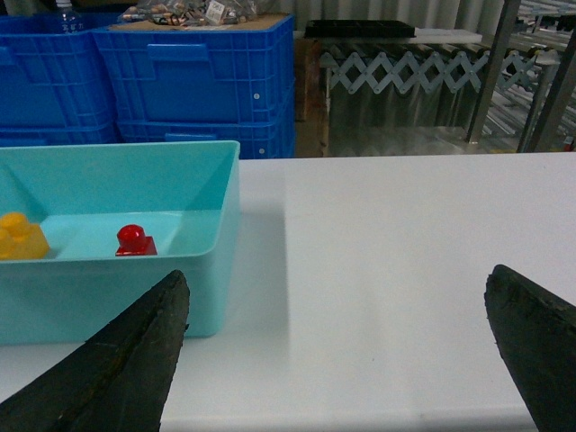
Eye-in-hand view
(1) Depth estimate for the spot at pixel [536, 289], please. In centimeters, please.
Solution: ~8.7 cm
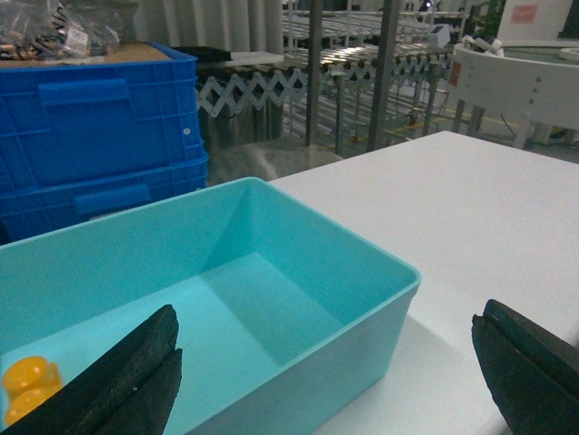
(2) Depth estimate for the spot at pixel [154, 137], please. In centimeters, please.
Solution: ~57.3 cm
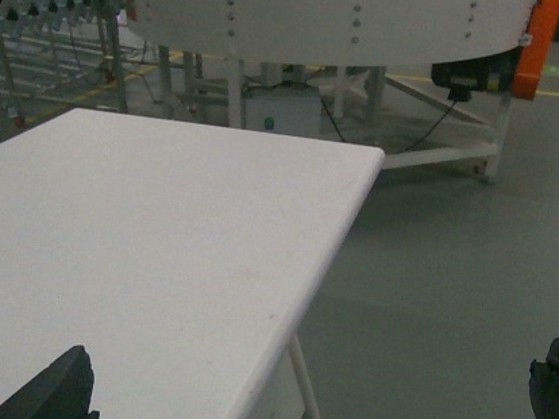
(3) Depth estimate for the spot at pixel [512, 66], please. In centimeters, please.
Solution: ~203.2 cm
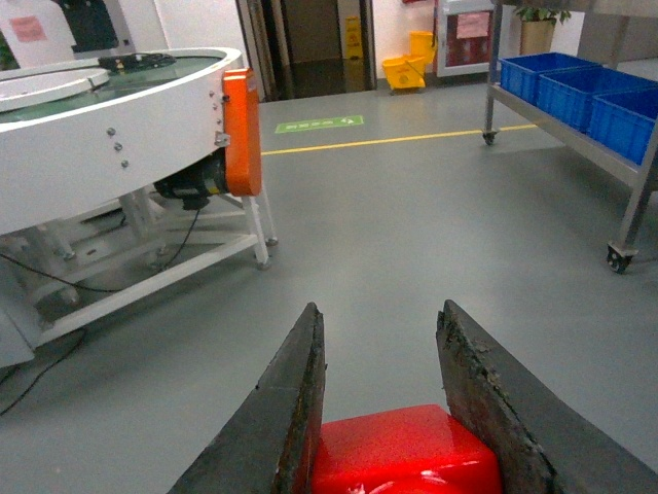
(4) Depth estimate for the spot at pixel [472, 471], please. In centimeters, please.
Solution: ~7.2 cm
